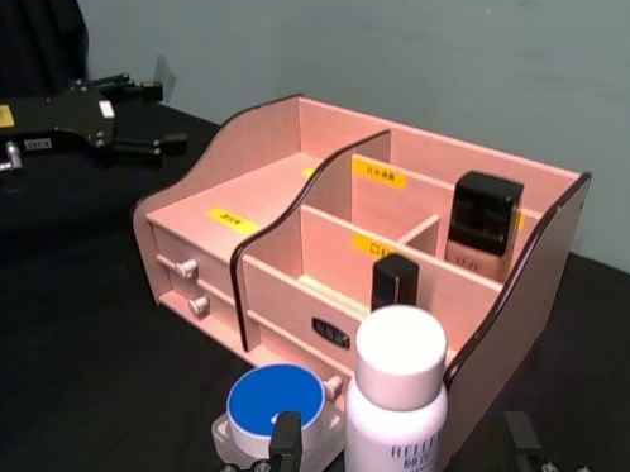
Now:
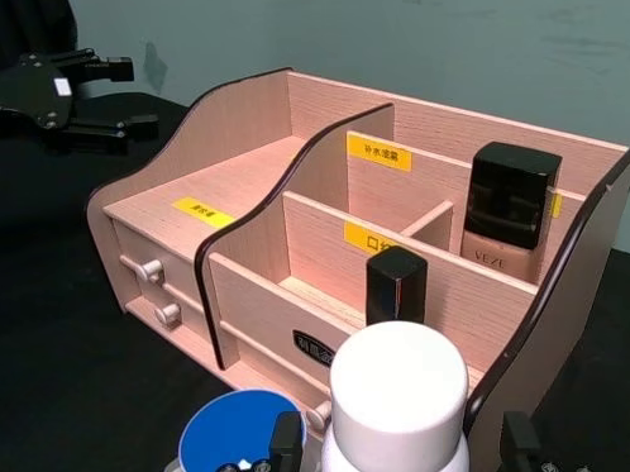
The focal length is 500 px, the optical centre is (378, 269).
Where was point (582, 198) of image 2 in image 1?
[539, 216]
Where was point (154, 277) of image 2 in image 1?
[190, 274]
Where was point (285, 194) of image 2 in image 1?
[302, 207]
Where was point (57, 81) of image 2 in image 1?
[102, 104]
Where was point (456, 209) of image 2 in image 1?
[441, 222]
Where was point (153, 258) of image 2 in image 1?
[189, 258]
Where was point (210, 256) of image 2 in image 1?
[243, 257]
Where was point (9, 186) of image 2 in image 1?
[39, 190]
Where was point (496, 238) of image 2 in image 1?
[473, 247]
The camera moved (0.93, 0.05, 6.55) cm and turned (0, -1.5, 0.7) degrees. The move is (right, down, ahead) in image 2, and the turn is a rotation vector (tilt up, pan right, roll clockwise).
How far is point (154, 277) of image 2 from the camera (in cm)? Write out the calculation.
Same point in image 1: (190, 274)
Lens distortion: small
With the camera's turn undone = (190, 274) rotated by (0, 1.5, -0.7) degrees = (205, 276)
Parallax in x = 205 - 154 = 51 px
Pixels from centre = 205 - 378 = -173 px
Depth = (focal length · move right - pixels from centre · move ahead) / parallax = (500 · 0.93 - (-173) · 6.55) / 51 = (465 - (-1133.15)) / 51 = 1598.15 / 51 = 31.3 cm
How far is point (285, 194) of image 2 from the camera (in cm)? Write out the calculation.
Same point in image 1: (302, 207)
Lens distortion: small
With the camera's turn undone = (302, 207) rotated by (0, 1.5, -0.7) degrees = (315, 208)
Parallax in x = 315 - 285 = 30 px
Pixels from centre = 315 - 378 = -63 px
Depth = (focal length · move right - pixels from centre · move ahead) / parallax = (500 · 0.93 - (-63) · 6.55) / 30 = (465 - (-412.65)) / 30 = 877.65 / 30 = 29.3 cm
